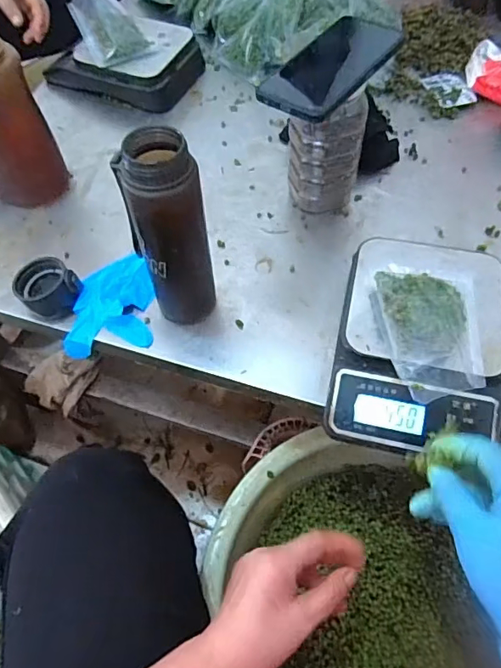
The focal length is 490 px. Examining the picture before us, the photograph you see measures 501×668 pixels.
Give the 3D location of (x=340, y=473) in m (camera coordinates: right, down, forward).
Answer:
(0.114, 0.176, 0.622)

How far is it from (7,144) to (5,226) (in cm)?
9.9

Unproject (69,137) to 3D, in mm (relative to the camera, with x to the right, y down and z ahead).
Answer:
(-262, -284, 713)

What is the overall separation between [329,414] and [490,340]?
15.8 centimetres

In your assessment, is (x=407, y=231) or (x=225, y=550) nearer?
(x=225, y=550)

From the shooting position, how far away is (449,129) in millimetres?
690

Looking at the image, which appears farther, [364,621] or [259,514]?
[259,514]

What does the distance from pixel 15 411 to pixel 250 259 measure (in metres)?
0.584

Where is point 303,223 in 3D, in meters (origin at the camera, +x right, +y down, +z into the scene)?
(0.065, -0.134, 0.600)

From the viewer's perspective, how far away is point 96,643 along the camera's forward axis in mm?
414

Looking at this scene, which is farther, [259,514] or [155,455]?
[155,455]

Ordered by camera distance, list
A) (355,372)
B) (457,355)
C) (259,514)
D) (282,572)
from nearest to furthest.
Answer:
(282,572), (457,355), (355,372), (259,514)

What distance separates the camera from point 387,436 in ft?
1.460

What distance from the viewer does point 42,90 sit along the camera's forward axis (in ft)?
2.531

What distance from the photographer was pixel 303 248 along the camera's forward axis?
0.580 metres

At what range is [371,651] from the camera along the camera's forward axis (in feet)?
1.630

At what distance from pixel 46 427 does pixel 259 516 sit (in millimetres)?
534

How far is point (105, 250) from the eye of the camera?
1.963 feet

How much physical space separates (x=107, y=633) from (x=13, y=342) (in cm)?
51.2

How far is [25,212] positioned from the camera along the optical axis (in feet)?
2.055

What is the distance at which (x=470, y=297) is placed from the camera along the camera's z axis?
46.1 cm

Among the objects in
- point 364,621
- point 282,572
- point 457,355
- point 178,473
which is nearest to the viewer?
point 282,572

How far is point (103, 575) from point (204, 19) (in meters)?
0.840
